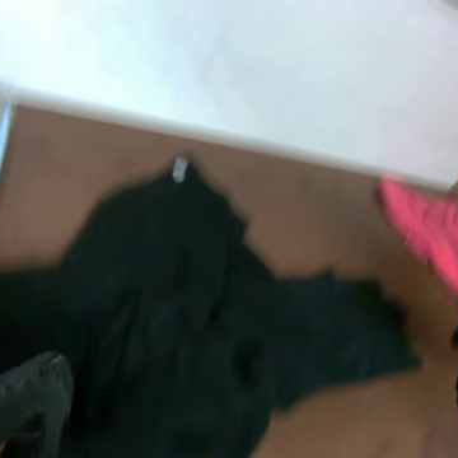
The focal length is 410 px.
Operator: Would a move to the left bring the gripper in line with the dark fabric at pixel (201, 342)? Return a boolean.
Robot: true
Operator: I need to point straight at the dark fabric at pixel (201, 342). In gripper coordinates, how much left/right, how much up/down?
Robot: 61 mm left; 193 mm down
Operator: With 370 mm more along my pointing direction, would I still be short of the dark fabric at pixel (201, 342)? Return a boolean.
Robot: false
